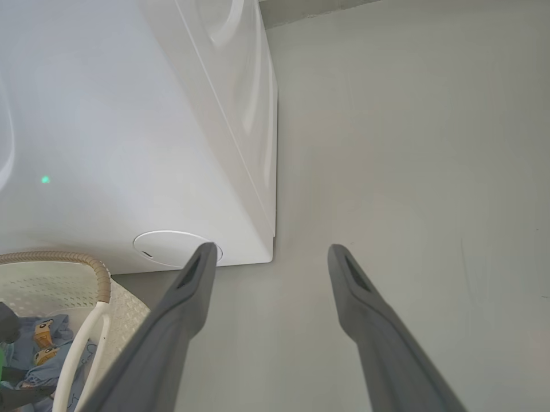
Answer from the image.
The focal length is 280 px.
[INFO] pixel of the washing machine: x=125, y=142
